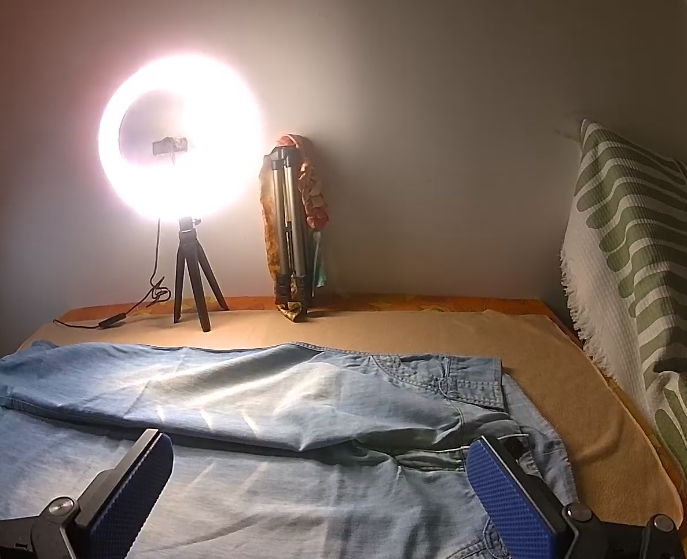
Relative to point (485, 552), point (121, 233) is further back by 47.8cm.
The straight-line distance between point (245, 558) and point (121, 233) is 71.2cm.
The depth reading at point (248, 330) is 62.1cm.
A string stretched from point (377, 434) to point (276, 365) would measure 20.3cm.
